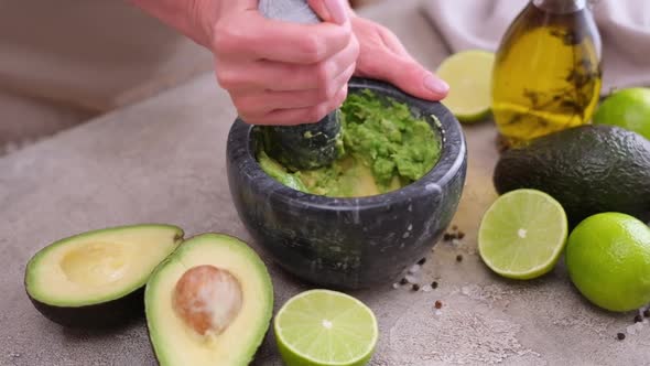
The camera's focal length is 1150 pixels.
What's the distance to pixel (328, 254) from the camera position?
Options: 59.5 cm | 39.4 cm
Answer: 59.5 cm
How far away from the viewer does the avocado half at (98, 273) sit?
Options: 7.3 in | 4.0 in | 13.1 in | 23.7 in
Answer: 23.7 in
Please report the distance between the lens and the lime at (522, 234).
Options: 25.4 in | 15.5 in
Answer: 25.4 in
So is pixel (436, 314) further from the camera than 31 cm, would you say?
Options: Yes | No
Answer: Yes
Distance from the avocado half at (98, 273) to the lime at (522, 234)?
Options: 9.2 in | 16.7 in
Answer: 9.2 in
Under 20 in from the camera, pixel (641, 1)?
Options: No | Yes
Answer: No
